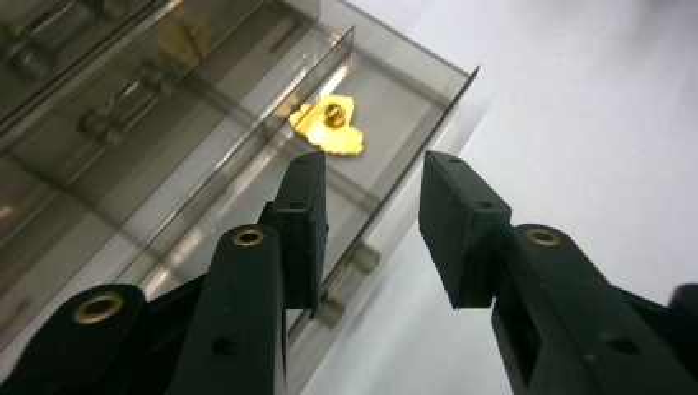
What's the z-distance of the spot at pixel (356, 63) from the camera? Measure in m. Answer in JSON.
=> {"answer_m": 0.202}
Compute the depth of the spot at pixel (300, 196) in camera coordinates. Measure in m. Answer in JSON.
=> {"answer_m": 0.082}
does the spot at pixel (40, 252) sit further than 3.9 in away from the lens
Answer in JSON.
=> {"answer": true}
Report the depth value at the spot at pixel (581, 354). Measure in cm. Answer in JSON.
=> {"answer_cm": 4.8}
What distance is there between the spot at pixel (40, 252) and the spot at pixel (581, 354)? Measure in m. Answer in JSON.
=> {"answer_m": 0.196}
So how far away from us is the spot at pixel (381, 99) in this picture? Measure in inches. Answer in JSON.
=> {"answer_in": 7.6}
